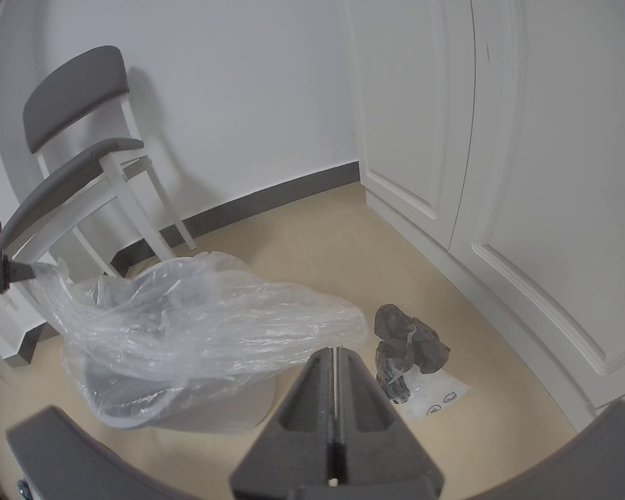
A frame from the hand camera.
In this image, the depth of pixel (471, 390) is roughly 24.1 centimetres.
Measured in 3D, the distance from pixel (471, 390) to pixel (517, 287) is 18.5 centimetres.
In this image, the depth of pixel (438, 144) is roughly 29.0 centimetres.
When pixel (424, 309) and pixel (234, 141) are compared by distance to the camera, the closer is pixel (424, 309).
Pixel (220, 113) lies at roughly 59.4 centimetres from the camera.
